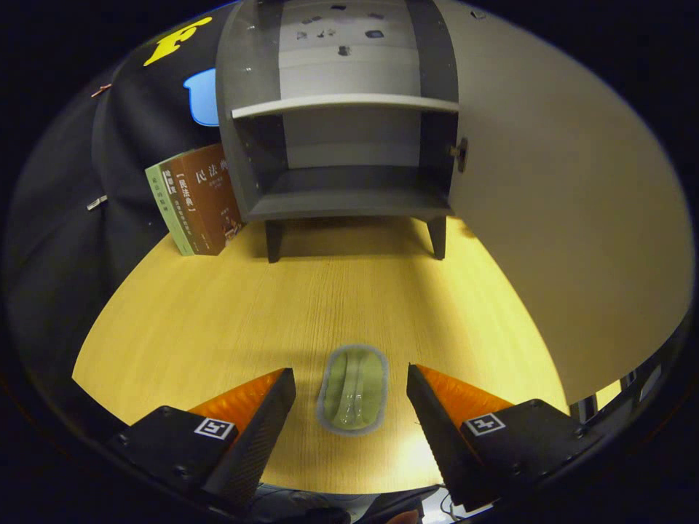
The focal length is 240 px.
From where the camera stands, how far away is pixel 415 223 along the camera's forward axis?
23.65 inches

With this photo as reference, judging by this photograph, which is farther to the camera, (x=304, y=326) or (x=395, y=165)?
(x=395, y=165)

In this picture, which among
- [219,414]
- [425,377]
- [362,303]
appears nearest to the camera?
[219,414]

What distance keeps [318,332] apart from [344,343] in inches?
1.72

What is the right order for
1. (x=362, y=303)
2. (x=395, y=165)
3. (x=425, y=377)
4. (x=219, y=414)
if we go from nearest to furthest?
(x=219, y=414) → (x=425, y=377) → (x=362, y=303) → (x=395, y=165)

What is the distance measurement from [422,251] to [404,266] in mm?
73

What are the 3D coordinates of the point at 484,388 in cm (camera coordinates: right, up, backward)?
(17.9, -19.1, -23.6)

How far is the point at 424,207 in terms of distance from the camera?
1.284 feet

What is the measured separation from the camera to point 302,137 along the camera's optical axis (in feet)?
1.92

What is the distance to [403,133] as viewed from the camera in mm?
565

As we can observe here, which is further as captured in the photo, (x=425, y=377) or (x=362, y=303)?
(x=362, y=303)

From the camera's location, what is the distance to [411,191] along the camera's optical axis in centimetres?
45.7

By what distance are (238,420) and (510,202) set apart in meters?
0.30

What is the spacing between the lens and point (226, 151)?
291 millimetres

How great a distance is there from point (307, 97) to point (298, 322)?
379 millimetres

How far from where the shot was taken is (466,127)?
0.846 feet

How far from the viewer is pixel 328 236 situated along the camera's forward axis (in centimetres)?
55.4

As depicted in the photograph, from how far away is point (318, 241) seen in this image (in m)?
0.54

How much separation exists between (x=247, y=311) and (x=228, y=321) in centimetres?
3.8

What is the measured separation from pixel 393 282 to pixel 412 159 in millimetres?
447

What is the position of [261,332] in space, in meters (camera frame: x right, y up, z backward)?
(-0.133, -0.121, -0.330)

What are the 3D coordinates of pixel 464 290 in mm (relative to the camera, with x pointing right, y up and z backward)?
(207, -58, -393)

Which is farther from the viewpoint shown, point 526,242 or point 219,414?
point 526,242
